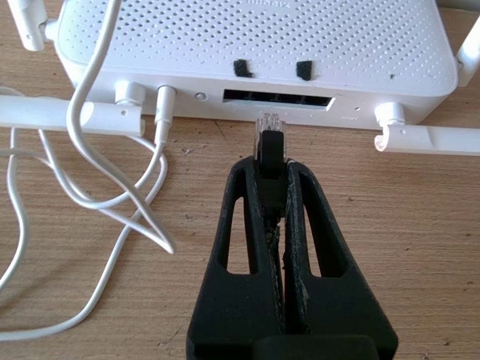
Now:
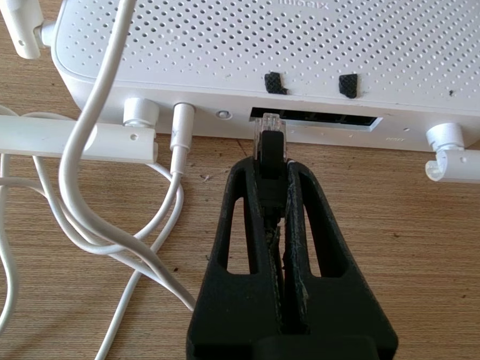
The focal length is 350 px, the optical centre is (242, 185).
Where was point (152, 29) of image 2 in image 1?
[139, 25]
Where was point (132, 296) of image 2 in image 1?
[123, 247]
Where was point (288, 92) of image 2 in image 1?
[253, 75]
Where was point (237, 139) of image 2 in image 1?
[214, 119]
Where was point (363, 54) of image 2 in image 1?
[318, 45]
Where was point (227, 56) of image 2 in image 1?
[202, 46]
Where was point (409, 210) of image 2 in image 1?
[362, 179]
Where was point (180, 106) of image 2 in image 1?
[163, 88]
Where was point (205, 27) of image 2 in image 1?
[184, 22]
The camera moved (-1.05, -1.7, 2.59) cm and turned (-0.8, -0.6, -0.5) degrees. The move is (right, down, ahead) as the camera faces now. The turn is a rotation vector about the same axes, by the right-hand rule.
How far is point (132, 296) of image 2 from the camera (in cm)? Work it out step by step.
Same point in image 1: (123, 247)
Lens distortion: small
With the camera's turn undone = (123, 247) rotated by (0.8, 0.6, 0.5) degrees = (127, 241)
Disparity in y = 241 - 296 = -55 px
Pixels from centre = 241 - 185 = 56 px
Depth = (focal length · move down - pixels from centre · move ahead) / disparity = (350 · (-1.7) - 56 · 2.59) / (-55) = (-595 - 145.04) / (-55) = -740.04 / (-55) = 13.5 cm
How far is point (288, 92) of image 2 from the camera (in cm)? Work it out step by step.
Same point in image 1: (253, 75)
Lens distortion: small
With the camera's turn undone = (253, 75) rotated by (0.8, 0.6, 0.5) degrees = (258, 70)
Disparity in x = 258 - 288 = -30 px
Pixels from centre = 258 - 242 = 16 px
Depth = (focal length · move right - pixels from centre · move ahead) / disparity = (350 · (-1.05) - 16 · 2.59) / (-30) = (-367.5 - 41.44) / (-30) = -408.94 / (-30) = 13.6 cm
